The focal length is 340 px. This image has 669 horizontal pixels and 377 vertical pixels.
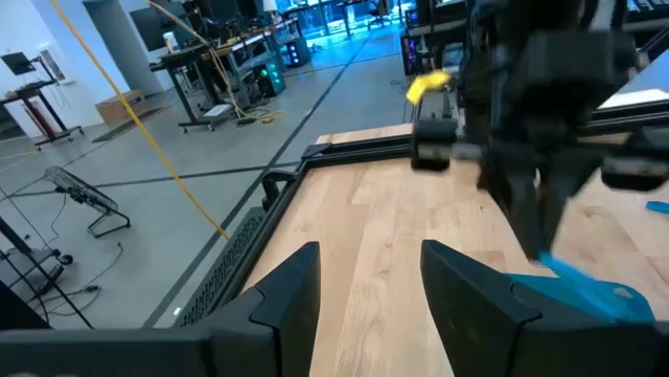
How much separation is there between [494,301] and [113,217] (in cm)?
325.0

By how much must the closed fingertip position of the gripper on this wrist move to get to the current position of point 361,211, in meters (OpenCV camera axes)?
(0.029, 0.012, 0.446)

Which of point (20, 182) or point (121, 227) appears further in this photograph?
point (20, 182)

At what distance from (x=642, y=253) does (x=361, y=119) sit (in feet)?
9.886

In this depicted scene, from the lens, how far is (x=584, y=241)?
393 millimetres

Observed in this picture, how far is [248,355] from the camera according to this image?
0.045m

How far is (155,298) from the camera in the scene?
1.773m

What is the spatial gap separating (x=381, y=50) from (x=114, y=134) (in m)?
4.315

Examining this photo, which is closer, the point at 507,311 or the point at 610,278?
the point at 507,311

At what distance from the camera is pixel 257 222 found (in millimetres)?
606

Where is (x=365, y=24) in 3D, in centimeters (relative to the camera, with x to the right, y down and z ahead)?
(47.5, -283.9, 573.3)

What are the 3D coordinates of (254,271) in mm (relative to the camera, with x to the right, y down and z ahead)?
(-120, 116, 490)

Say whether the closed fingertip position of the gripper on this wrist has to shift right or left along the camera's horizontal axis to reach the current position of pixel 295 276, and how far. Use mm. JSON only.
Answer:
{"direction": "left", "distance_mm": 20}

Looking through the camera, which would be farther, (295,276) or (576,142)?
(576,142)

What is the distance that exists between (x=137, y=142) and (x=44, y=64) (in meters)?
2.313

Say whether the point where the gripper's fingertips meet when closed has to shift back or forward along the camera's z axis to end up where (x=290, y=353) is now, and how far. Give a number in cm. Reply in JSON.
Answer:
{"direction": "back", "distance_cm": 4.3}

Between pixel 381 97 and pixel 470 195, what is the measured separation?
3.337 m

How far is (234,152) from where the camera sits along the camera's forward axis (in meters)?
3.335

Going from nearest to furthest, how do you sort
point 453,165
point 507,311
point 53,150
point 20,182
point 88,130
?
point 507,311 → point 453,165 → point 20,182 → point 53,150 → point 88,130

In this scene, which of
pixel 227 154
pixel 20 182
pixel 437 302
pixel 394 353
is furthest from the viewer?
pixel 20 182

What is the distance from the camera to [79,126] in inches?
220.78

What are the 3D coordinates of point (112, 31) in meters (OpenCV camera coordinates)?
(-3.622, -2.570, 5.390)

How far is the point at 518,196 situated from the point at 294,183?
488mm

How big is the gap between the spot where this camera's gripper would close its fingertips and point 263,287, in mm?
45

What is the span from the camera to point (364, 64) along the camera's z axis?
16.633 feet

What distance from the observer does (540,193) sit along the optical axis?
22.0cm

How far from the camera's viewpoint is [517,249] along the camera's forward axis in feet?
1.340
